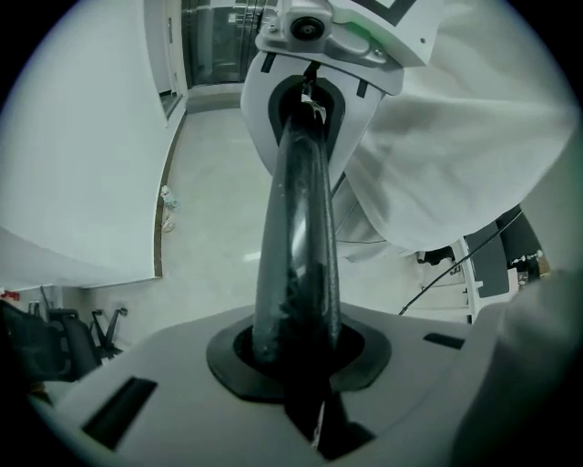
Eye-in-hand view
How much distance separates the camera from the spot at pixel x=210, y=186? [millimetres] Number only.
1094
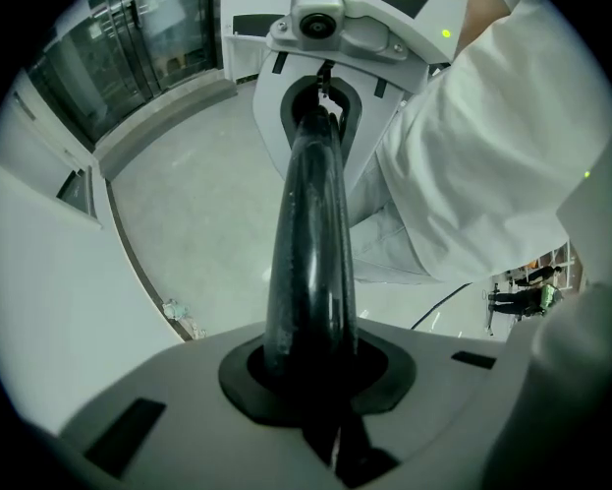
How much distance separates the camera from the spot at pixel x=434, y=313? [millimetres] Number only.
1202
